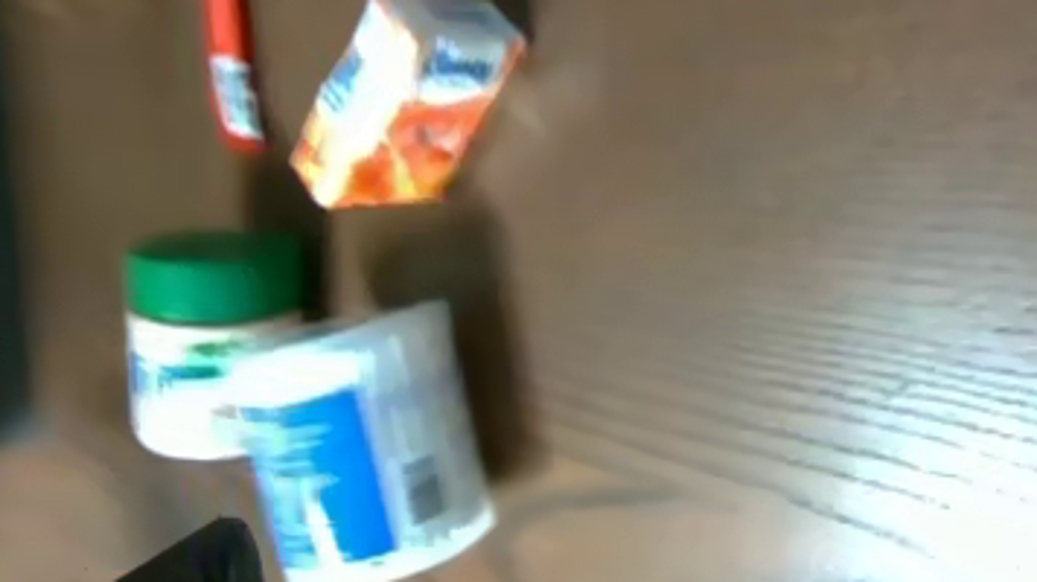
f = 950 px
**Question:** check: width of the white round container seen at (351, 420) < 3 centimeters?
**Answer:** no

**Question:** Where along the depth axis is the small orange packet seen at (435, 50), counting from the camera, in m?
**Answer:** 0.284 meters

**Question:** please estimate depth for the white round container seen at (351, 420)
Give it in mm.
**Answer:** 305 millimeters

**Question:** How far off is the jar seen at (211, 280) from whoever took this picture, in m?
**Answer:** 0.368 meters

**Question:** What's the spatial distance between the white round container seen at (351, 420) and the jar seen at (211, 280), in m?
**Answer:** 0.107 meters

